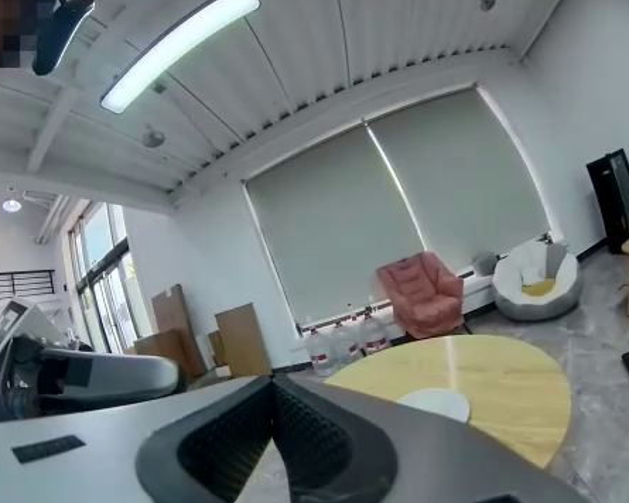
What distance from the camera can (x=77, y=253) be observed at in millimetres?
3736

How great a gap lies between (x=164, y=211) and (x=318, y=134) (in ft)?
7.561

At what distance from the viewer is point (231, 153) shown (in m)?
2.491

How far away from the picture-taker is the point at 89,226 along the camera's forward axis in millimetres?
3625

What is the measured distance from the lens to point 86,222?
367.4cm

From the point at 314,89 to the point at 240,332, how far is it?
2.958 meters

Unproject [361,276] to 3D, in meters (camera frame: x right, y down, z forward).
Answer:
(0.522, 0.269, 2.396)

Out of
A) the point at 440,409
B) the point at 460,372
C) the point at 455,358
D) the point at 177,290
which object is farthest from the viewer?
the point at 177,290

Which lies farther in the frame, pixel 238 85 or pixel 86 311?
pixel 86 311

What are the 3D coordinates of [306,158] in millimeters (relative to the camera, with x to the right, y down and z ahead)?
(-83, -1162, 2629)

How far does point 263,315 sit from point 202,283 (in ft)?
3.174

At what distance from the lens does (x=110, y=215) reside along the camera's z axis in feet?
11.248

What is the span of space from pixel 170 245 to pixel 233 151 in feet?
5.355

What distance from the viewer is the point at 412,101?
2.331 m

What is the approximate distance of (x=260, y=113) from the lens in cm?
214.8

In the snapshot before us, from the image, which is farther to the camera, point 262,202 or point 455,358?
point 262,202

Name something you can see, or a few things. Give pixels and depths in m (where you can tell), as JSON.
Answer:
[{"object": "table", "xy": [515, 380]}, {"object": "plate", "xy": [437, 404], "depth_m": 0.332}]

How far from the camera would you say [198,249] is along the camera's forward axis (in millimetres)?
2643
